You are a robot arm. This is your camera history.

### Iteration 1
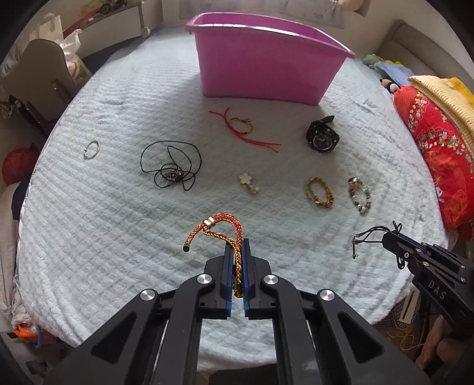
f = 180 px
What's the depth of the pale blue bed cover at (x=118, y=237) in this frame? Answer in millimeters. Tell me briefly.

Roughly 228 mm from the viewpoint.

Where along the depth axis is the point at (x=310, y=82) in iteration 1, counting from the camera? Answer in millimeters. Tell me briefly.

333 mm from the camera.


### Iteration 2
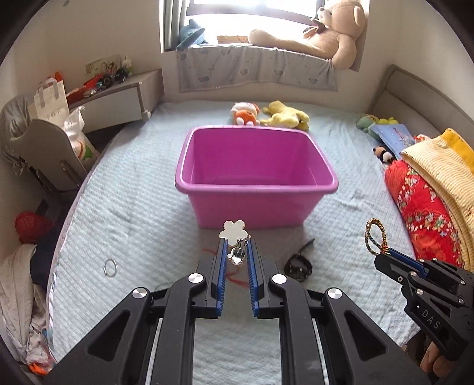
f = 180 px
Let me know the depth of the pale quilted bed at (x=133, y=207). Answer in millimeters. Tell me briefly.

The camera is 510 mm from the pale quilted bed at (x=133, y=207).

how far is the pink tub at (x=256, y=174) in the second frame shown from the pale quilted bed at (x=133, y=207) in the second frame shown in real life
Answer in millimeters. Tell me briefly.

Best guess: 423 mm.


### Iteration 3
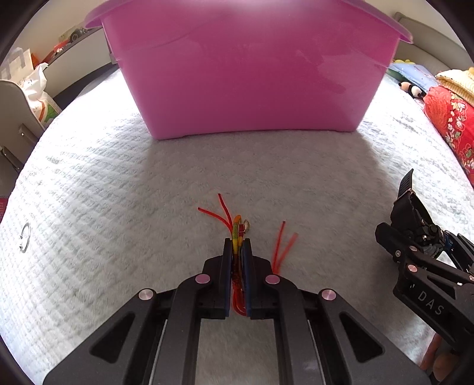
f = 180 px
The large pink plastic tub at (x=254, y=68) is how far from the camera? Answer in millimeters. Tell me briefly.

Somewhere near 138 mm.

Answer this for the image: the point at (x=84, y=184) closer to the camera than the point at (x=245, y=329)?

No

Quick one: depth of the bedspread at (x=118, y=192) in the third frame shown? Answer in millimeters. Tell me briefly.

The camera is 164 mm from the bedspread at (x=118, y=192) in the third frame shown.

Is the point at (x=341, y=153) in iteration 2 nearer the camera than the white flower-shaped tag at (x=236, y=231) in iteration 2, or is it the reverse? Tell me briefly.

The closer one is the white flower-shaped tag at (x=236, y=231) in iteration 2.

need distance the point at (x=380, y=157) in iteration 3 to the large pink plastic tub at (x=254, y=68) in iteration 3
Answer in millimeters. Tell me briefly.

About 198 mm, straight-line.

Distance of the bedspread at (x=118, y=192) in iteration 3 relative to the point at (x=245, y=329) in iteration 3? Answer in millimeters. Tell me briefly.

It comes to 174 mm.

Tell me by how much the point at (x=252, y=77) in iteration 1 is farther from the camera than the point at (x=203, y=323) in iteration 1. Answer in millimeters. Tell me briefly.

Estimated 135 mm.

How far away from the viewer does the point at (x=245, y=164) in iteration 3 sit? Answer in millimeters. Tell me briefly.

The point at (x=245, y=164) in iteration 3 sits about 179 mm away.

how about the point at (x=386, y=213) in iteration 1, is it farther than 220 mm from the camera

Yes

